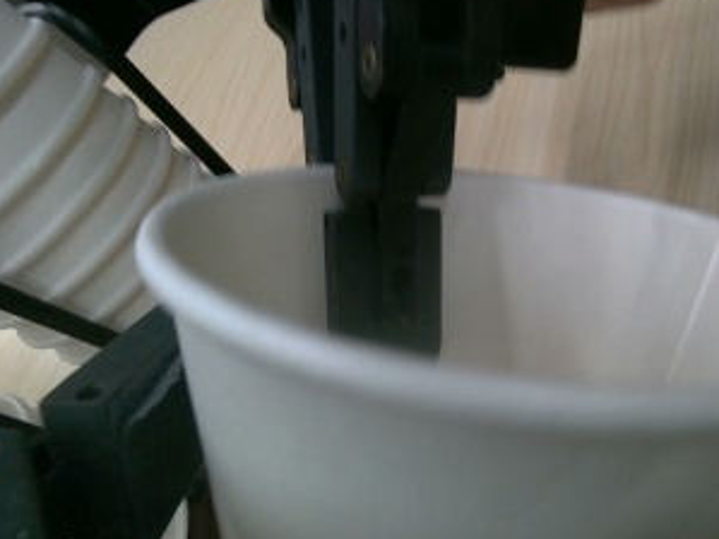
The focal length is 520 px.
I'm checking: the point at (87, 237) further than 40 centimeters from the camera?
no

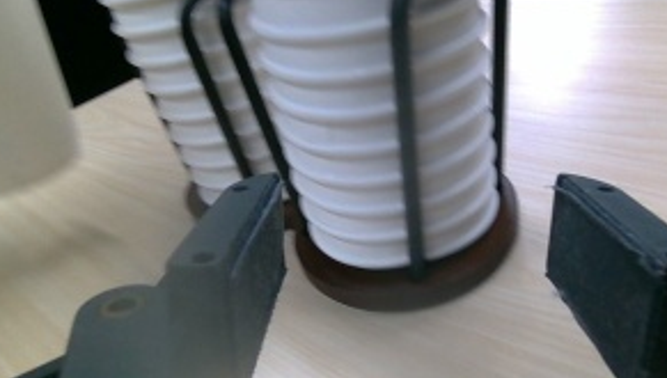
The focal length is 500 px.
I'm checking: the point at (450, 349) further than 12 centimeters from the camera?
yes

